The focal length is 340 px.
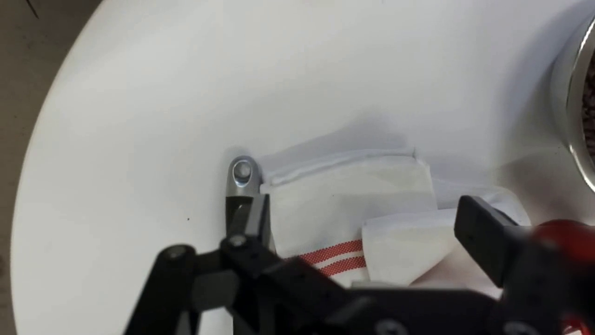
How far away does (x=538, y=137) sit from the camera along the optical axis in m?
0.32

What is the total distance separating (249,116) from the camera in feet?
0.97

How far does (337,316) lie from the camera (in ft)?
0.26

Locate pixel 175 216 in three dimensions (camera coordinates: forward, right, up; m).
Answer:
(0.313, -0.113, -0.043)

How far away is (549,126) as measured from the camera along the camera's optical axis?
0.31 m

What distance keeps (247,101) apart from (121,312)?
240mm

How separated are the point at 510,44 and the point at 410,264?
0.683ft

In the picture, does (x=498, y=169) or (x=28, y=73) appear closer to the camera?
(x=498, y=169)

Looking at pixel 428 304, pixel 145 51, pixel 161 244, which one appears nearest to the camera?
pixel 428 304

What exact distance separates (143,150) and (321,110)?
15.9 centimetres

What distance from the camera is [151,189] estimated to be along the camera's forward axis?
0.31 metres

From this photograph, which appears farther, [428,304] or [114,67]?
[114,67]

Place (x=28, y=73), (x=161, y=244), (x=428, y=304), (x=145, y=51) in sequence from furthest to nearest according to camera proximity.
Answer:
(x=28, y=73)
(x=161, y=244)
(x=145, y=51)
(x=428, y=304)

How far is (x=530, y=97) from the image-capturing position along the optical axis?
1.003 feet

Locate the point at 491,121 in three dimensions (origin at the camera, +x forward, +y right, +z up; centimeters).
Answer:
(30.9, 17.5, 4.3)

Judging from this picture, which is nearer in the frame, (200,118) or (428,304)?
(428,304)

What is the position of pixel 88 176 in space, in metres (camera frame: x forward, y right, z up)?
(0.299, -0.184, -0.006)

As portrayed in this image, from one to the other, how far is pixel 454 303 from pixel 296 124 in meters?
0.23

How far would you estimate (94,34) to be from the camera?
0.27m

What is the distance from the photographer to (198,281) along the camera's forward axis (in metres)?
0.10

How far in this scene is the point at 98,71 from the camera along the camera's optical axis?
28.0 centimetres

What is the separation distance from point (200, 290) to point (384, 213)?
219 millimetres
